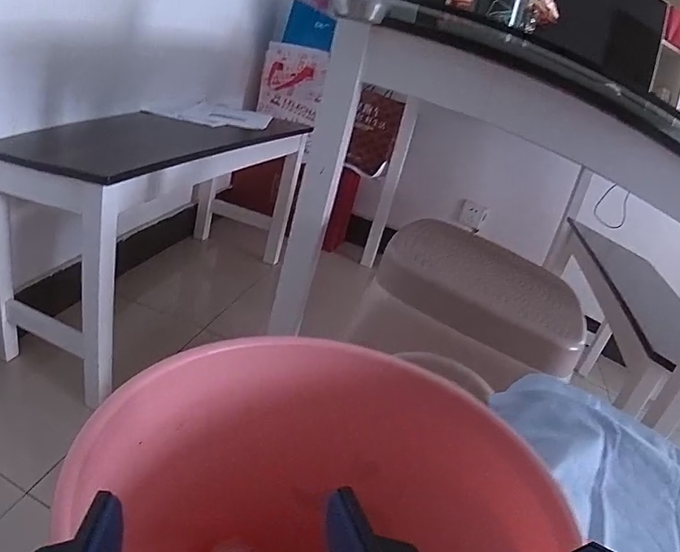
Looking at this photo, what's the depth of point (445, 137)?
About 173.3 centimetres.
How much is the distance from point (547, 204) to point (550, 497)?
About 169.4 centimetres.
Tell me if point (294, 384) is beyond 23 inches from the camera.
Nope.
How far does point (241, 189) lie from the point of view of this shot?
About 171.4 centimetres.
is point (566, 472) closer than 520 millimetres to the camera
Yep.
